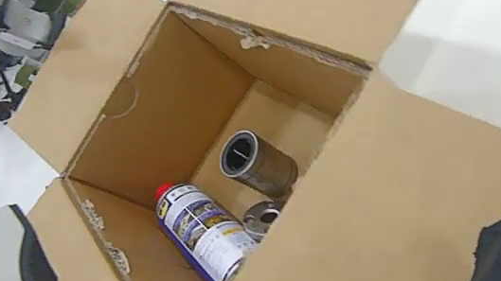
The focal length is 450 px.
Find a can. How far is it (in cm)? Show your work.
Pixel: (203, 235)
Opposite edges: (182, 252), (217, 205)
Span in pixels = √((217 - 182)² + (252 - 205)²) = 59 px
Physical span ≈ 6.1 cm
Depth = focal length · physical span / span in pixels = 450 · 6.1 / 59 = 46.5 cm
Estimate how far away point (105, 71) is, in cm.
51.7
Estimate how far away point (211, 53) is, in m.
0.544
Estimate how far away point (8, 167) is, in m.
2.808
